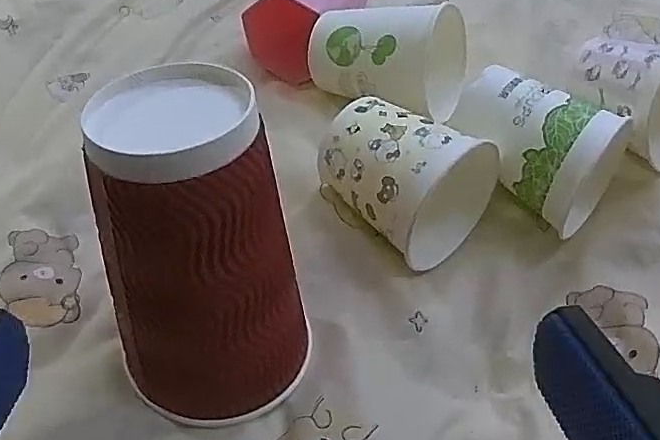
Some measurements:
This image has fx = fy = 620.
Operator: To drag a selection box from the center of the dark red ribbed paper cup @ x=198, y=264 to the center of the pink faceted cup @ x=301, y=14 in top-origin pixel coordinates, would the y displacement be negative or positive?
Robot: negative
Operator: If x were measured leftward from the right edge, which of the dark red ribbed paper cup @ x=198, y=264 and the image centre would have the higher x, the object or the centre?
Robot: the object
Operator: If the dark red ribbed paper cup @ x=198, y=264 were dragged vertically to the bottom of the photo, would the bottom-right quarter contain it?
Robot: no
